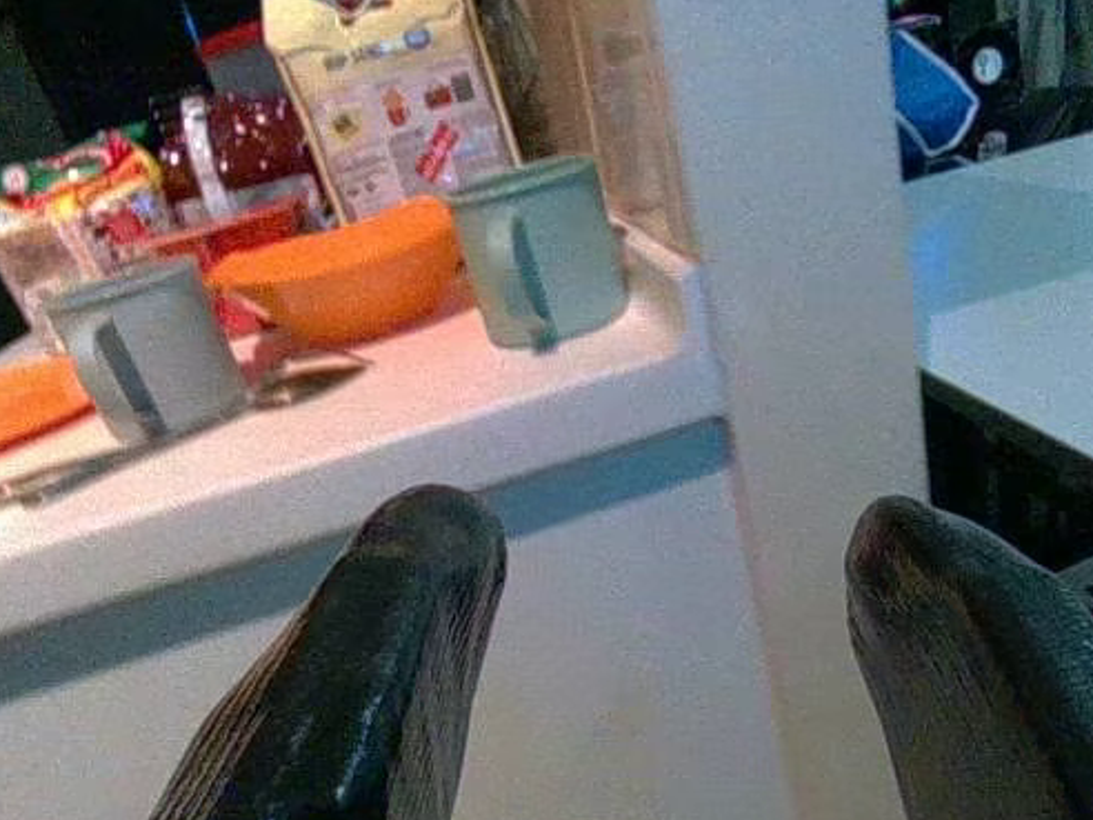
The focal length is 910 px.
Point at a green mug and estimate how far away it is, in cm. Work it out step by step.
Position in the image: (532, 223)
Endpoints: (469, 276), (614, 233)
Apparent span = √((614 - 469)² + (276 - 233)²) = 151 px
Actual span ≈ 7.6 cm
Distance from the camera = focal length · actual span / apparent span = 910 · 7.6 / 151 = 45.8 cm
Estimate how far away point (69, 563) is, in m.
0.383
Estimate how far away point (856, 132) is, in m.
0.381
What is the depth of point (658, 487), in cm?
44.1
